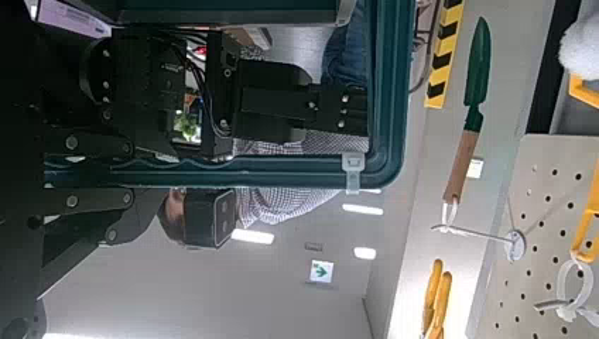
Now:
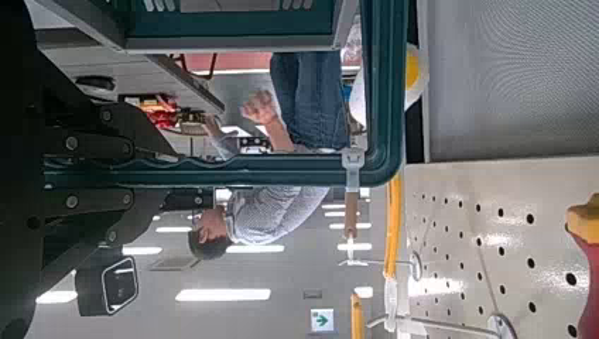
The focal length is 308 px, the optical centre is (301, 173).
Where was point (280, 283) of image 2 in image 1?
[284, 231]
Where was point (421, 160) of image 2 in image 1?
[545, 130]
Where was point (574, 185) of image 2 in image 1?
out of view
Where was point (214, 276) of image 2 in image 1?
hidden
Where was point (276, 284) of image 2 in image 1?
[280, 231]
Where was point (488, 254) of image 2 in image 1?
out of view
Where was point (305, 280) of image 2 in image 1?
[309, 232]
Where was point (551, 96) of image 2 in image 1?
out of view
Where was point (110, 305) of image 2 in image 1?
[218, 238]
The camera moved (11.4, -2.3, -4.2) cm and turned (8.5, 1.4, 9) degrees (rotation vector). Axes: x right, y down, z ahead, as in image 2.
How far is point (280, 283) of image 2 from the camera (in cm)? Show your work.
In image 1: (284, 231)
Lens distortion: small
Corrected for the turn = (284, 231) rotated by (-8.5, -1.4, -9) degrees = (289, 283)
Parallax in x = 289 - 280 = 9 px, too small to triangulate
Estimated depth: about 380.2 cm
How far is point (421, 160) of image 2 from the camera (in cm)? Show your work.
In image 1: (545, 130)
Lens distortion: small
Corrected for the turn = (545, 130) rotated by (-8.5, -1.4, -9) degrees = (523, 141)
Parallax in x = 523 - 421 = 102 px
Pixels from centre = 523 - 301 = 222 px
Depth = (focal length * move right - pixels from centre * move ahead) / parallax = (308 * 11.4 - 222 * (-4.2)) / 102 = (3511.2 - (-932.4)) / 102 = 4443.6 / 102 = 43.6 cm
